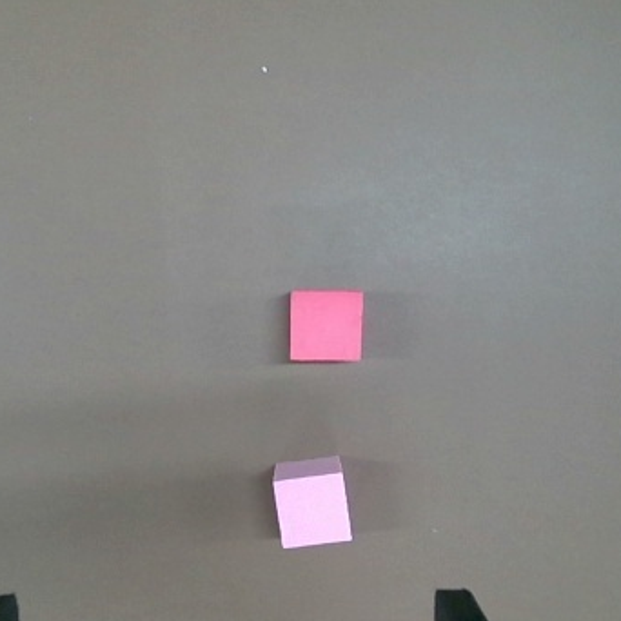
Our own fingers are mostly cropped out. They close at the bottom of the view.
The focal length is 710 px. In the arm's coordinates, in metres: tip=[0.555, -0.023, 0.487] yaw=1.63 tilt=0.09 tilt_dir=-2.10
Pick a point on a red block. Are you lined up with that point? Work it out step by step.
Red block: at (325, 324)
Spot straight below the gripper: (300, 378)
Offset right in the image ~ 0.024 m
Offset up in the image ~ 0.052 m
Image right, in the arm's axes = (cos(yaw), sin(yaw)) = (cos(1.63), sin(1.63)) = (-0.059, 0.998)
Image up, in the arm's axes = (-sin(yaw), cos(yaw)) = (-0.998, -0.059)
Move = offset right * image right + offset up * image up = 0.024 * (-0.059, 0.998) + 0.052 * (-0.998, -0.059) = (-0.053, 0.021) m
Goal = tip + move = (0.555, -0.023) + (-0.053, 0.021) = (0.502, -0.002) m
Distance to move = sqrt((-0.053)**2 + 0.021**2) = 0.057 m
Lined up (within 0.02 m)? 0.057 >= 0.02, so no
